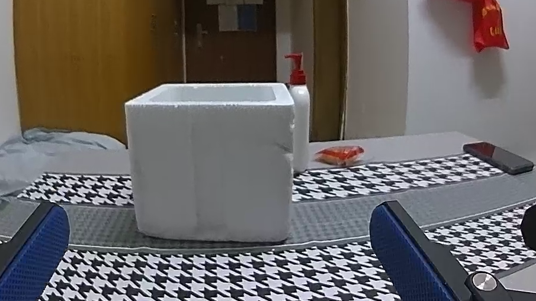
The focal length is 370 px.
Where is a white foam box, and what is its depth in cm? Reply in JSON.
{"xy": [210, 149], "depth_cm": 37.7}
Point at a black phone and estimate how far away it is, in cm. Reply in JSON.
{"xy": [510, 162], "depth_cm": 51.0}
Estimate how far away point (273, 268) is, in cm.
34.0
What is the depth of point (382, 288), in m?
0.285
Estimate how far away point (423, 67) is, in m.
1.487
